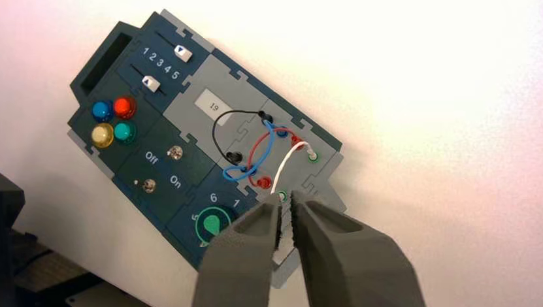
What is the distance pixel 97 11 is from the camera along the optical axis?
51.1cm

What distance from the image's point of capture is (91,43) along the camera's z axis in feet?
1.66

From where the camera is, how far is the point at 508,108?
0.36 m

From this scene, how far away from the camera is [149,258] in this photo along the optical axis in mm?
434

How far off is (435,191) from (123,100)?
42.6cm

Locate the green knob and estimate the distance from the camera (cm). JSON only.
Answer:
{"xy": [212, 225], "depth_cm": 30.5}

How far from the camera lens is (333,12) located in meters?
0.42

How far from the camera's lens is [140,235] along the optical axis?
1.448 feet

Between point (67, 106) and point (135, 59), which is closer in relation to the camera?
point (135, 59)

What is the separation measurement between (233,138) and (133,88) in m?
0.16

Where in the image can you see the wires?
[249,155]

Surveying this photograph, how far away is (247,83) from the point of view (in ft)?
1.11

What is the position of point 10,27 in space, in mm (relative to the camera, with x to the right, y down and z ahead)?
(-523, -254, 550)

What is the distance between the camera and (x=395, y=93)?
389mm

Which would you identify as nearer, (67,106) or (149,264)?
(149,264)

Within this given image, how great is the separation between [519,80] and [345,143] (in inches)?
9.28

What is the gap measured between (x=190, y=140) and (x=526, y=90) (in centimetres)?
43.5

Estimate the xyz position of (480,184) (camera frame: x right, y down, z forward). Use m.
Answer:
(0.268, 0.040, 0.355)

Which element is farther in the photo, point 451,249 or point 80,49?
point 80,49
